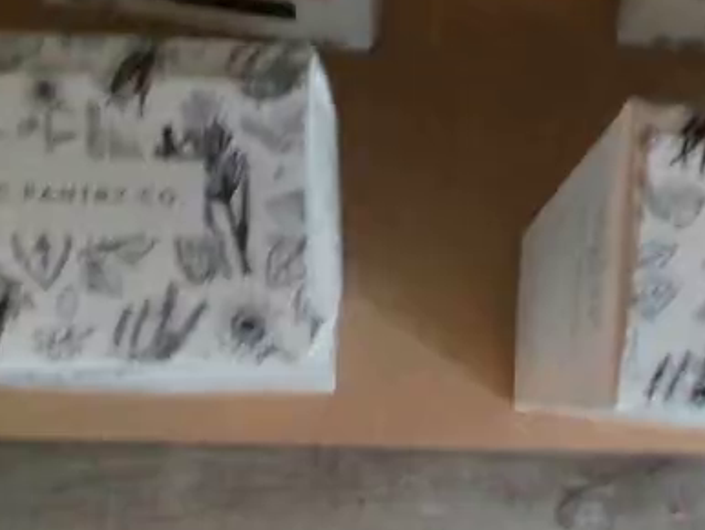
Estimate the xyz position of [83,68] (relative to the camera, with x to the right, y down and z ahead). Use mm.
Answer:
(-51, -37, 222)

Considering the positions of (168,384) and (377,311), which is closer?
(168,384)

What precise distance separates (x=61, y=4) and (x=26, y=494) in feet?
0.64

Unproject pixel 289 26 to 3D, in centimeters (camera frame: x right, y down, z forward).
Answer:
(-2.1, -8.2, 39.0)

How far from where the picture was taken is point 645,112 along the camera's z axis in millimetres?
219

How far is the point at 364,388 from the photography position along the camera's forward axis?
15.65 inches

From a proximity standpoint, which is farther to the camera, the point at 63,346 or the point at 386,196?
the point at 386,196

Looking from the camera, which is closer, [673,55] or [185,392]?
[185,392]

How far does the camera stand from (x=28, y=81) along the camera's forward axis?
0.723 feet

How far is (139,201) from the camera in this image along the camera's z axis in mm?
218

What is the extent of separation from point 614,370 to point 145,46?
113 mm

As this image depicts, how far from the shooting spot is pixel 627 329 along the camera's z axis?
0.699 ft

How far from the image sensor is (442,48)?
41.4 cm

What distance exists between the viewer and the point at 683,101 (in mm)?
410

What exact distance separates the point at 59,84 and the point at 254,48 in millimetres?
38

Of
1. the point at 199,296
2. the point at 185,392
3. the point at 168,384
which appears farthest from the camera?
the point at 185,392

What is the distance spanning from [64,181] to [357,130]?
0.661 feet

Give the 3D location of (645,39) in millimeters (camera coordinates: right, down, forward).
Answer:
(109, -84, 407)

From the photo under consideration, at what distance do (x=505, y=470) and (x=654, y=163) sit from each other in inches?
10.63

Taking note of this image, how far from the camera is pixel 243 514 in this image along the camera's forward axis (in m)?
0.46

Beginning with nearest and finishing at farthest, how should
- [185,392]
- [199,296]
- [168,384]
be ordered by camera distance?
[199,296] → [168,384] → [185,392]

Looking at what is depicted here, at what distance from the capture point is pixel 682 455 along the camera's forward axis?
1.516 feet

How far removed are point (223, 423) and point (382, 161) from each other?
11.1 cm
